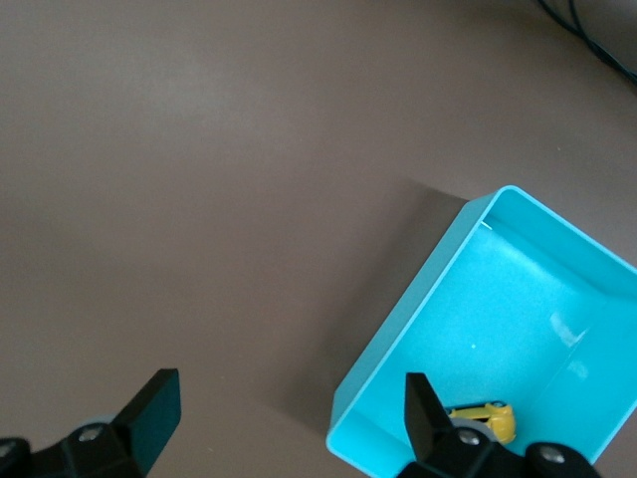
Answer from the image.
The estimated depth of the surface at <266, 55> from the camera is forty-six centimetres.
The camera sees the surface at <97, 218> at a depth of forty-seven centimetres.
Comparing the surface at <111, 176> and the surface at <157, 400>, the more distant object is the surface at <111, 176>.
